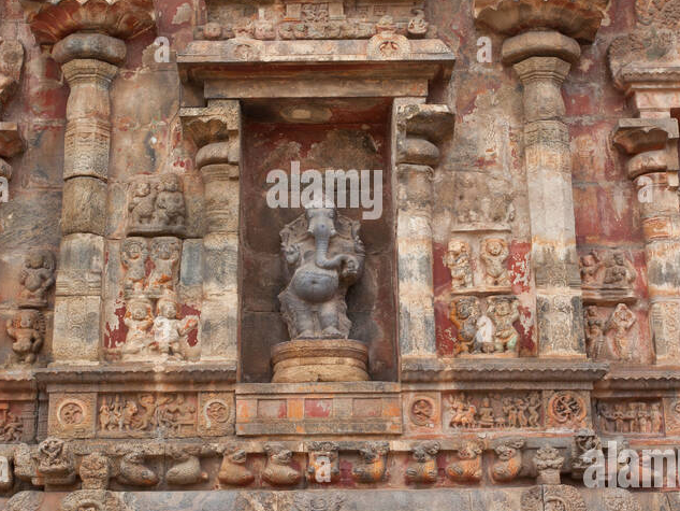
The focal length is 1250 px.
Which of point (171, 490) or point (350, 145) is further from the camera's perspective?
point (350, 145)

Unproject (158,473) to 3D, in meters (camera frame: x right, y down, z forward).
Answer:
(-1.32, 1.58, 9.10)

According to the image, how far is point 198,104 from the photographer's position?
404 inches

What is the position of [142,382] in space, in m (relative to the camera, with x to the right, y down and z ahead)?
(-1.48, 0.95, 9.36)

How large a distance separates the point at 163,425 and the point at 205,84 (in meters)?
2.77

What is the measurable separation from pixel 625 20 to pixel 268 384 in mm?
4446

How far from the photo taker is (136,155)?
10.1m

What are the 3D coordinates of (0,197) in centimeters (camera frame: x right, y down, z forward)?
(-277, -47, 1020)

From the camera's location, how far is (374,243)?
10.5 metres

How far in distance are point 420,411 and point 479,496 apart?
2.55ft

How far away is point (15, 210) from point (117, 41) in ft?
5.30

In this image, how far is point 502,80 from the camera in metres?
10.4

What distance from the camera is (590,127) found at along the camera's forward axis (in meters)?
10.5

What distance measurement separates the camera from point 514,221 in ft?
32.7

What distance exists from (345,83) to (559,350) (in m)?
2.75

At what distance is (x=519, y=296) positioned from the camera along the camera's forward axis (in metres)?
9.75

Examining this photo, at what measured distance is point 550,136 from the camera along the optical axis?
32.8ft

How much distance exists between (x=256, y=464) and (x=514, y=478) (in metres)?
1.87

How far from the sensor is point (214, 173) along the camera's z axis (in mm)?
9974
